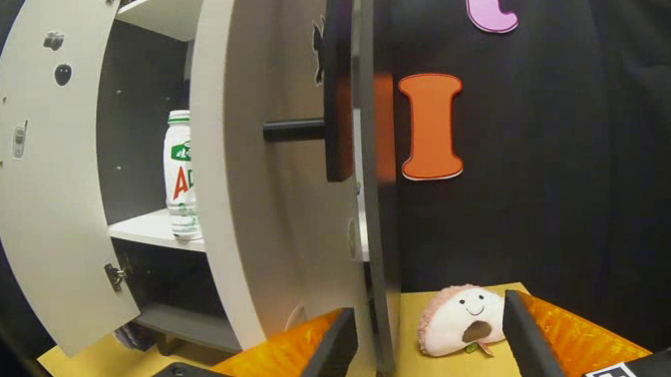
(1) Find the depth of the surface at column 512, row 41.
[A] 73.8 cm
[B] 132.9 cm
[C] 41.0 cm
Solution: A
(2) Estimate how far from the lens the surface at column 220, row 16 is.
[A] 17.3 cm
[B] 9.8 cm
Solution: B
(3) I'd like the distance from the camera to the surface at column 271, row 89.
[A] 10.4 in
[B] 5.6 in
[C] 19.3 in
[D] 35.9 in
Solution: B
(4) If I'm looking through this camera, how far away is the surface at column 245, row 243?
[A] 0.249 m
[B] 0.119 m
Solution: B
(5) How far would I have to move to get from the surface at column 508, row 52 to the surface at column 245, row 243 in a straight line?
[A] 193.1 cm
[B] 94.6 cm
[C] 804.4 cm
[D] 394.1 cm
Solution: B
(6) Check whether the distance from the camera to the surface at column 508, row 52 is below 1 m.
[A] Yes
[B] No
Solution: A
